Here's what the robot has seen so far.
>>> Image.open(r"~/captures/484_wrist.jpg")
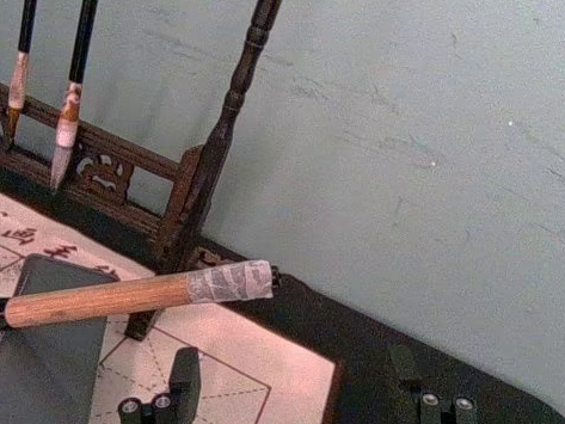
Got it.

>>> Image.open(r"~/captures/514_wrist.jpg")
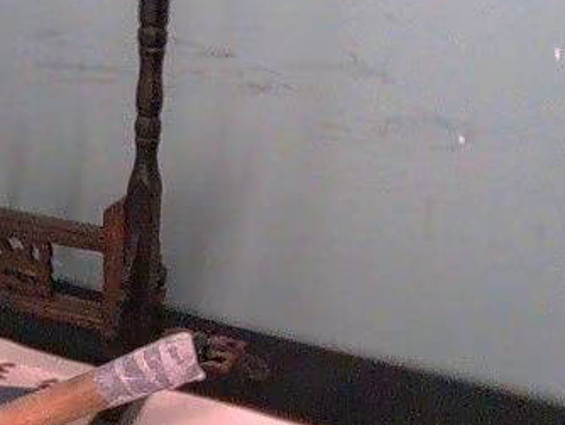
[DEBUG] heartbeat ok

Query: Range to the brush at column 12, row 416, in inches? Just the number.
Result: 8.0
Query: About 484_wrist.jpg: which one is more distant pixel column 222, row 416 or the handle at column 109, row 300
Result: pixel column 222, row 416
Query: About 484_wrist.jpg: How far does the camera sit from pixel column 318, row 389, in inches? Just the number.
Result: 13.0
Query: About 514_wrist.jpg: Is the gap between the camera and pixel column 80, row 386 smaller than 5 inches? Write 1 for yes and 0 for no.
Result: 0
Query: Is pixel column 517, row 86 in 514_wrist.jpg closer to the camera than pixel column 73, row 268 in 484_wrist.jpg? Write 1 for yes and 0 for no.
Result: 0
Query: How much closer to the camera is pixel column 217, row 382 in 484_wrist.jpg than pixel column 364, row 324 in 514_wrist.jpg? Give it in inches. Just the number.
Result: 5.5
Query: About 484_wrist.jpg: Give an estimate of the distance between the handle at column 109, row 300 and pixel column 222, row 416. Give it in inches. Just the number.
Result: 5.3
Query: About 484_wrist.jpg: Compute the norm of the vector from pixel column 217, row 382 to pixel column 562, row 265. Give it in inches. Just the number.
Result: 11.5
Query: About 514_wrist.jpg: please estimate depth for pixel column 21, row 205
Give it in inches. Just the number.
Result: 18.9
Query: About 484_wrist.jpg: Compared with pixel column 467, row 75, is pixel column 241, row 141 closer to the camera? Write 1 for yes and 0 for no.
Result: 0
